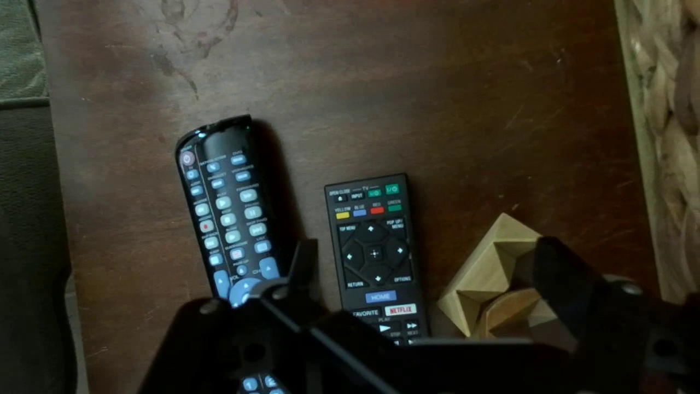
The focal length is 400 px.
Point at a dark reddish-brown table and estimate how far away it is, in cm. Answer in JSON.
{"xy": [437, 98], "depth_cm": 22.3}
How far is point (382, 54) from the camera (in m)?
0.227
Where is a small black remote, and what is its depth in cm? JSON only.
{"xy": [372, 246], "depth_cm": 21.2}
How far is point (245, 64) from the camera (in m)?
0.240
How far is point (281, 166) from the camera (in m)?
0.239
